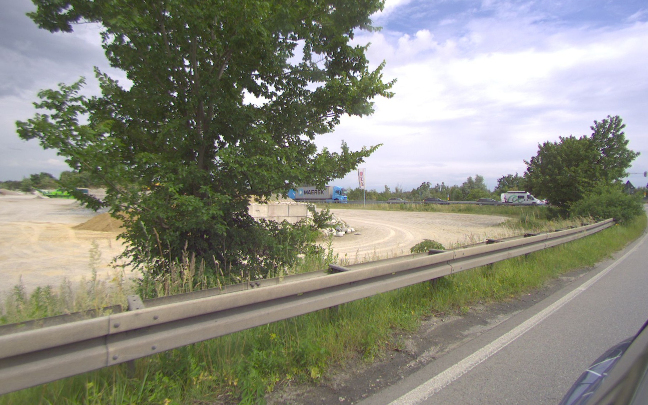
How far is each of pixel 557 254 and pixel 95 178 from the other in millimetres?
8700

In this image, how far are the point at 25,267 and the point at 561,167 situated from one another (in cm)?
4260

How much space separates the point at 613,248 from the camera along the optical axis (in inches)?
410

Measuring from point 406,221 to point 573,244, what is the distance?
31.3m

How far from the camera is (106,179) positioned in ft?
12.4

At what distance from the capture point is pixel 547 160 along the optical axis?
35.1 meters

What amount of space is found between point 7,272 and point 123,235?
13.8 meters

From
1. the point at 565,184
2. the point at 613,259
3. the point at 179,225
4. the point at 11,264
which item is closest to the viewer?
the point at 179,225

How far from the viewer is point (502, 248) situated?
596 cm

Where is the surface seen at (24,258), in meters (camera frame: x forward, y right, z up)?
(16.57, -14.37, -2.59)

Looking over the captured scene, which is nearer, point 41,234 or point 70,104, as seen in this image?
point 70,104

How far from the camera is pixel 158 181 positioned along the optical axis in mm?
4407

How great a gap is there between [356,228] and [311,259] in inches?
577

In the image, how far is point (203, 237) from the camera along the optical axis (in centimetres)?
571

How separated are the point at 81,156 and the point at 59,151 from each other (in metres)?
0.20

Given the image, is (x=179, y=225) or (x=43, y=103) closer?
(x=43, y=103)

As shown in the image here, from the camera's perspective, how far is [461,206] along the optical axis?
6417 centimetres

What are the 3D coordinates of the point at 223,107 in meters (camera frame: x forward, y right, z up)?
(5.04, -1.45, 1.32)

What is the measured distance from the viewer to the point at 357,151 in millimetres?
6872

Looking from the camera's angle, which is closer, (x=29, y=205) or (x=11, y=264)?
(x=11, y=264)

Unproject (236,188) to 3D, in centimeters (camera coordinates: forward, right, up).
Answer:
(511, -128, 19)

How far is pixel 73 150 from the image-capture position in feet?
11.2

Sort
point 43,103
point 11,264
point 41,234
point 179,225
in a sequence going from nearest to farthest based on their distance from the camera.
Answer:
point 43,103, point 179,225, point 11,264, point 41,234
